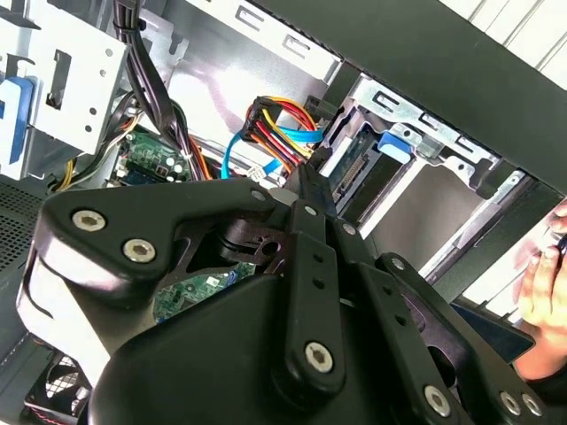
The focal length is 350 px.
> Quick check: how far is the surface at <136, 253> from the disk located at <361, 164>, in centimetres? Tell me briefly.
Approximately 14.7 centimetres.
> Quick check: how far is the surface at <387, 257> from the surface at <146, 314>, in centimetres? Tell me briefly.
Approximately 8.1 centimetres.
> Quick check: how far is the surface at <519, 264> from the surface at <443, 274>, in centimetres? Tell me briefly.
Approximately 27.9 centimetres.
> Quick check: how far is the surface at <433, 235> from the surface at <283, 73>, in centimetres? Tell me briefly.
Approximately 19.0 centimetres.
